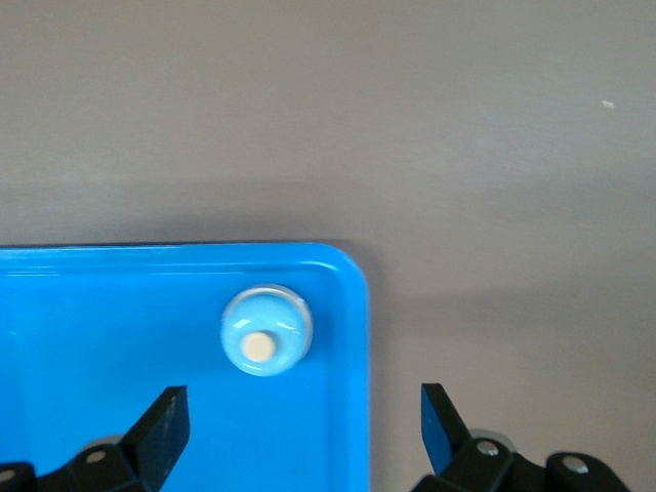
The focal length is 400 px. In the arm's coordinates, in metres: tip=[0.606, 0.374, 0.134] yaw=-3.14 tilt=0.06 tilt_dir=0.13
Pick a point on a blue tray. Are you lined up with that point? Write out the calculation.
Blue tray: pixel (106, 325)
Spot straight below the gripper: (324, 306)
Gap right in the image ≈ -0.168 m
Gap up in the image ≈ -0.016 m
Image right, in the arm's axes = (cos(yaw), sin(yaw)) = (cos(-3.14), sin(-3.14)) = (-1.000, -0.002)
Image up, in the arm's axes = (-sin(yaw), cos(yaw)) = (0.002, -1.000)
Move = gap right × image right + gap up × image up = -0.168 × (-1.000, -0.002) + (-0.016) × (0.002, -1.000) = (0.168, 0.016) m
Goal = tip + move = (0.606, 0.374) + (0.168, 0.016) = (0.774, 0.390) m
Distance to move = √(0.168² + 0.016²) = 0.169 m
Lined up (within 0.02 m)? 0.169 ≥ 0.02, so no
